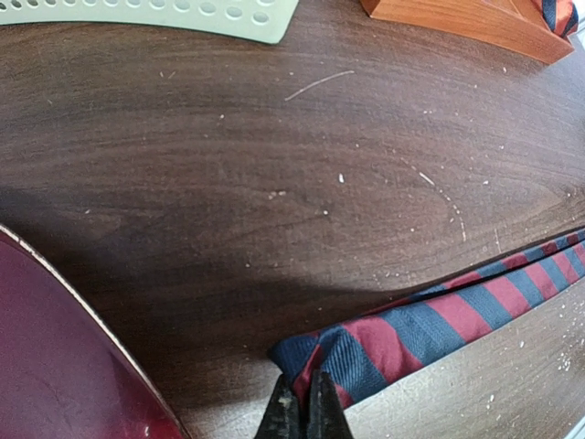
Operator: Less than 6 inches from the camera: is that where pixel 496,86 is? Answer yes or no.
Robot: no
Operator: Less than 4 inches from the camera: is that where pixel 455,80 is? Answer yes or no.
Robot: no
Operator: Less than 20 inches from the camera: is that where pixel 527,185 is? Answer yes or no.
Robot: yes
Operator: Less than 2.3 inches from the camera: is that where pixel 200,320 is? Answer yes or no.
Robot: no
